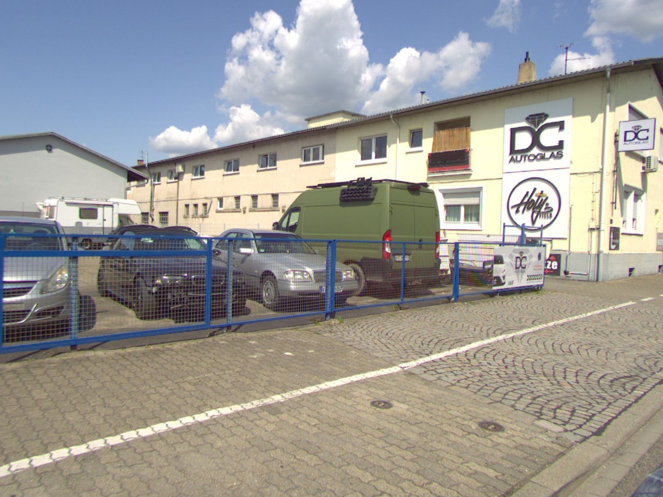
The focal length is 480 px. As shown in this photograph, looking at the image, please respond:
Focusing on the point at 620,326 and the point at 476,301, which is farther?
the point at 476,301

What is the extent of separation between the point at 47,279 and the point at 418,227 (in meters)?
7.84

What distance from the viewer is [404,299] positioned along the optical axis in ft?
34.6

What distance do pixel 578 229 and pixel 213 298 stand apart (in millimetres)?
15643

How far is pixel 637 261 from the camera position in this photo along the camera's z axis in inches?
785

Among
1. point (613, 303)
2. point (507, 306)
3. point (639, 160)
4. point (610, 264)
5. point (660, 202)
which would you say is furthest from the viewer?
point (660, 202)

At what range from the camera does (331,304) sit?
770 cm

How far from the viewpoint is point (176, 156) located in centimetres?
3817

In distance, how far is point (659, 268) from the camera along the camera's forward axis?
22619mm

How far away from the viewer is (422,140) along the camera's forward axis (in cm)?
2314

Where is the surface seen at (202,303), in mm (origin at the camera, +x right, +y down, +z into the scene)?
(-1983, 809, 7159)

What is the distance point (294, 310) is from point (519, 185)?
14607mm

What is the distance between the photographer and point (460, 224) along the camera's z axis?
21.8m

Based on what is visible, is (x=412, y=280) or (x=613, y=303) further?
(x=613, y=303)

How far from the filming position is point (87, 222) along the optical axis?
982 inches

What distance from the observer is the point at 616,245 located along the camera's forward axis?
18.1 metres

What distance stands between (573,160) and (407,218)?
10934mm

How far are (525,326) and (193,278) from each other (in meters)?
5.33

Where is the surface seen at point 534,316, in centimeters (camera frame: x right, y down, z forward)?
(362, 118, 904)

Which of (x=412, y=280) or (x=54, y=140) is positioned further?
(x=54, y=140)

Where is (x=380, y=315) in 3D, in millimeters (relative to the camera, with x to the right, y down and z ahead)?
(823, 1117, 8410)

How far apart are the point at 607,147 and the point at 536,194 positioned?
9.03 feet

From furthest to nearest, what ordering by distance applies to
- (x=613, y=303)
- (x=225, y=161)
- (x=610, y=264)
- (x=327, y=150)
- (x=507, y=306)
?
(x=225, y=161), (x=327, y=150), (x=610, y=264), (x=613, y=303), (x=507, y=306)
